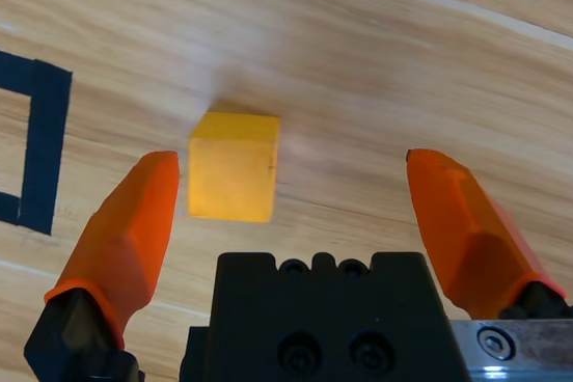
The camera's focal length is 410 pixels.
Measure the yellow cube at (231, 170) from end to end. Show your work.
Physical span ≈ 5.2 cm
Edges: (228, 219), (235, 113)
Span in the image = √((235 − 228)² + (219 − 113)²) = 106 px
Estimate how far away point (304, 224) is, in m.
0.233
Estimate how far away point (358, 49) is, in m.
0.199
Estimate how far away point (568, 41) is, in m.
0.194
